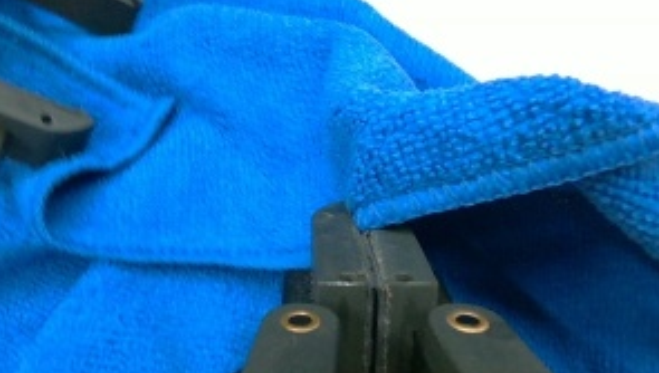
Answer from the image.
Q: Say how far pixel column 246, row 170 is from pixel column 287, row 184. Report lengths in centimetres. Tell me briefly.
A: Around 1.3 centimetres, point to point.
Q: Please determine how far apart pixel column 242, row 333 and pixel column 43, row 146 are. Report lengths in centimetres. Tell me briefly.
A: Best guess: 7.1 centimetres.
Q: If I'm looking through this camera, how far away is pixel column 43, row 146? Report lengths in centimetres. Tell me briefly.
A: Close to 12.0 centimetres.
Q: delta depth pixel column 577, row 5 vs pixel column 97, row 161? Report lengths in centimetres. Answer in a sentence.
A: Pixel column 577, row 5 is 6.4 centimetres farther back.
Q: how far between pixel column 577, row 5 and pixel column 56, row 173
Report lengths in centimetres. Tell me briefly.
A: 19.3 centimetres
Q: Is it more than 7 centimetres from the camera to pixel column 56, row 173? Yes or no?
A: yes
